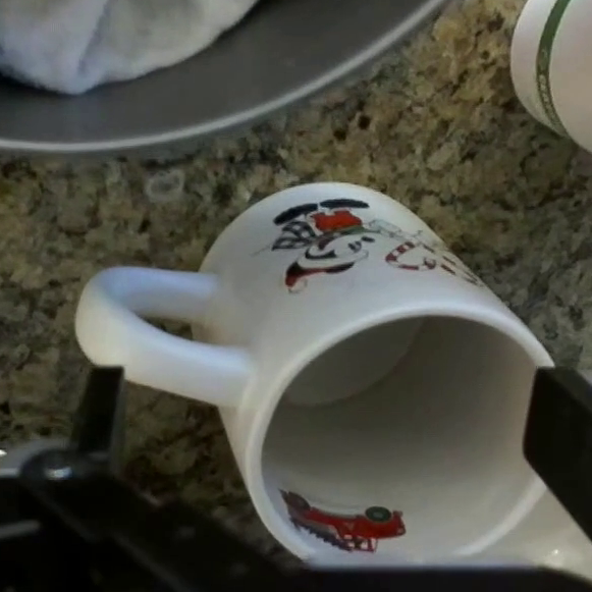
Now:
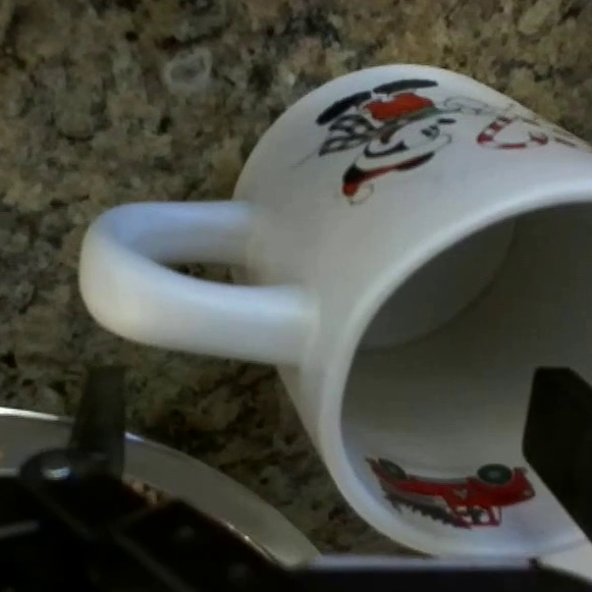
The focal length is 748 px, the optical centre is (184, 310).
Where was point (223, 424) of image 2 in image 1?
[182, 469]
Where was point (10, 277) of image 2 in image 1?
[11, 340]
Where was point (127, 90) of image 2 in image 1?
[116, 198]
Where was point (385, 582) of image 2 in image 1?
on the gripper
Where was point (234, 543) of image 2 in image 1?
on the gripper
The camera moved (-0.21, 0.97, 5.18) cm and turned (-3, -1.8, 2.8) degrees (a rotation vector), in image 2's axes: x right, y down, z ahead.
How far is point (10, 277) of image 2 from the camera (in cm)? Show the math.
In image 1: (11, 340)
Lens distortion: small
Without the rotation = (11, 340) rotated by (3, 1.8, -2.8) degrees = (36, 309)
Parallax in y = 309 - 277 = 32 px
Pixels from centre = 309 - 310 = -1 px
Depth = (focal length * move down - pixels from centre * move ahead) / parallax = (748 * 0.97 - (-1) * 5.18) / 32 = (725.56 - (-5.18)) / 32 = 730.74 / 32 = 22.8 cm
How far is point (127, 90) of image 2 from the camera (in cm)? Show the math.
In image 1: (116, 198)
Lens distortion: small
Without the rotation = (116, 198) rotated by (3, 1.8, -2.8) degrees = (133, 161)
Parallax in y = 161 - 90 = 71 px
Pixels from centre = 161 - 310 = -149 px
Depth = (focal length * move down - pixels from centre * move ahead) / parallax = (748 * 0.97 - (-149) * 5.18) / 71 = (725.56 - (-771.82)) / 71 = 1497.38 / 71 = 21.1 cm
